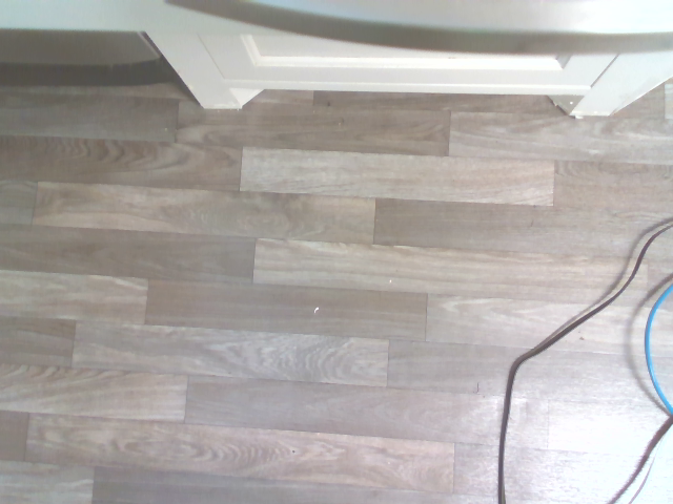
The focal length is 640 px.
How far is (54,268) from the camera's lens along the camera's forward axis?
36.45 inches

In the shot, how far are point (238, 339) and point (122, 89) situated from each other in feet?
1.335

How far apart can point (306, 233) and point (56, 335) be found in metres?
0.385

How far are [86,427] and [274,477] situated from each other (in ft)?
0.897

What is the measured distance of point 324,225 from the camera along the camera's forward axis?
35.87 inches

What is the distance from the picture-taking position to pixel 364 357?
0.890 metres

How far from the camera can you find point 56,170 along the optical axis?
3.085 ft

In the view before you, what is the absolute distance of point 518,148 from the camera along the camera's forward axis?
2.974 ft

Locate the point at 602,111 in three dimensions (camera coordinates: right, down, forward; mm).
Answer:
(365, -189, 890)

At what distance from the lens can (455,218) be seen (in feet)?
2.959

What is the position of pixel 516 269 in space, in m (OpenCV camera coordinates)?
(0.248, 0.030, 0.890)

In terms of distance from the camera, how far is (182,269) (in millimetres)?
916

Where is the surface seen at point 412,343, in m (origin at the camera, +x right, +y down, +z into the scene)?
(0.104, 0.134, 0.888)

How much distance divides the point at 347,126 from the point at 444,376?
38.0 centimetres

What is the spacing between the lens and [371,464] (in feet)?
2.873

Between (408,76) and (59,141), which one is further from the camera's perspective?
(59,141)

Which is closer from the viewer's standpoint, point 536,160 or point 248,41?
point 248,41

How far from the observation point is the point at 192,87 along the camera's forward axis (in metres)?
0.868

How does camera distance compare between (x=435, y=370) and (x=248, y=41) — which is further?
(x=435, y=370)

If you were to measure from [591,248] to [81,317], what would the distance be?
0.723m

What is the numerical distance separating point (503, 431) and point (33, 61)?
2.590ft
